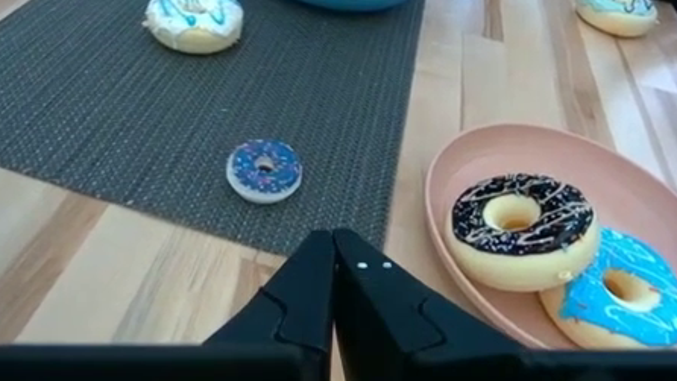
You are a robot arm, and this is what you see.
Estimate how far from the lens point 25,365 is. Answer: Maybe 33mm.
How do point 349,290 and point 161,333 compare, which is closer to the camera? Answer: That would be point 349,290.
Who's farther from the camera here, point 409,122 or point 146,181? Answer: Point 409,122, by depth.
